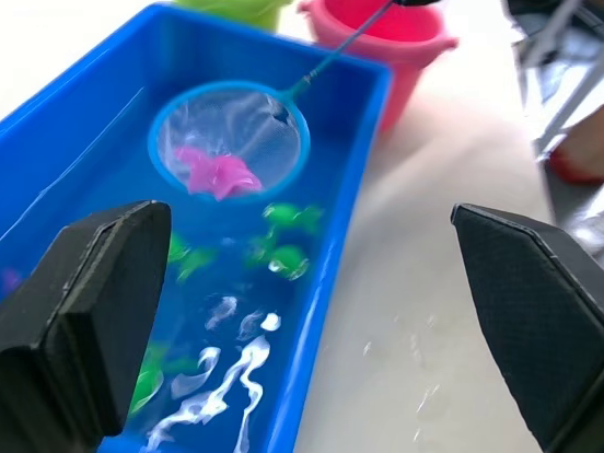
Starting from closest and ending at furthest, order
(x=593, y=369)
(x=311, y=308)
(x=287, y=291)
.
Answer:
(x=593, y=369), (x=311, y=308), (x=287, y=291)

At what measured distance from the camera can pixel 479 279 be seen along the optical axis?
0.300 ft

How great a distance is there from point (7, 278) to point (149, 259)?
185mm

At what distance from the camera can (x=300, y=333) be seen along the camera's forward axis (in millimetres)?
179

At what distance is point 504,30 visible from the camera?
600mm

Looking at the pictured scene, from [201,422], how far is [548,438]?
16.0 centimetres

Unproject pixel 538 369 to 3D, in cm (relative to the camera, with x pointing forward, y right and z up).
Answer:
(7.0, 3.8, -2.3)

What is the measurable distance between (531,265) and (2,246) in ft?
0.83

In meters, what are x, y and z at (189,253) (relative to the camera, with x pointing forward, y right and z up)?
(0.241, -0.063, -0.015)

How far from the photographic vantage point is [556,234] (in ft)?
0.25

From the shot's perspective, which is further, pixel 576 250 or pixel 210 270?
pixel 210 270

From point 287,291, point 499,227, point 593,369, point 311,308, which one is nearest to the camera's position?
point 593,369

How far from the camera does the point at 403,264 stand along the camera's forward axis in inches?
11.24

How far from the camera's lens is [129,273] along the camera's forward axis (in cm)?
7.1

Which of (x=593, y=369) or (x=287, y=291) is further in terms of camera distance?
(x=287, y=291)

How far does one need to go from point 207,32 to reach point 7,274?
206 mm

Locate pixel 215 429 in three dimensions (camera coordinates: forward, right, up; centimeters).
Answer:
(19.3, -3.9, -9.2)

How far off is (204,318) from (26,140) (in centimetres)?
13.7

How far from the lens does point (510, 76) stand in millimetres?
532

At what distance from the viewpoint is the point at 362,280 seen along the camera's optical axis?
0.27 metres

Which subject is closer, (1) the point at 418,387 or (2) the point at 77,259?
(2) the point at 77,259

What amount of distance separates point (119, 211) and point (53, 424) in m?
0.04

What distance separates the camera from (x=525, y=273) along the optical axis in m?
0.07
